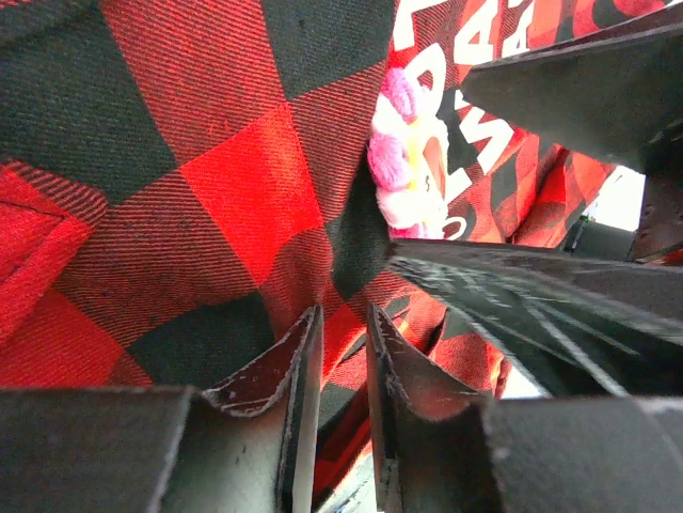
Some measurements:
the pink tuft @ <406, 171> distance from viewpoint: 0.13m.
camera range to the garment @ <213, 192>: 0.10m.
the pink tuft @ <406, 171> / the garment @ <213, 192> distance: 0.06m.
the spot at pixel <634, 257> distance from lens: 0.15m.
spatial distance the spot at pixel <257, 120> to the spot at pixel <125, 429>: 0.09m.
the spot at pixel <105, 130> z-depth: 0.08m.
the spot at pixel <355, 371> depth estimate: 0.19m.
